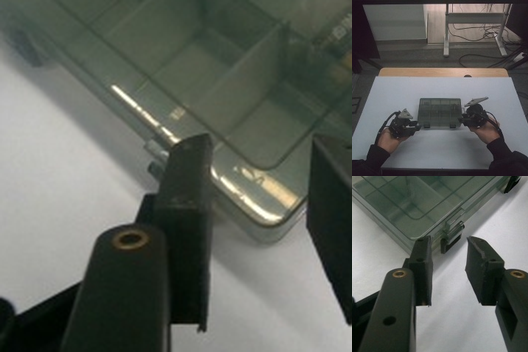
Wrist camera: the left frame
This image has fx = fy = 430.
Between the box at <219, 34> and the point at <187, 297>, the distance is 6.3 inches.
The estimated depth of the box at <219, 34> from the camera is 8.2 inches.
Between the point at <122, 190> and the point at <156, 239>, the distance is 4.9 inches.
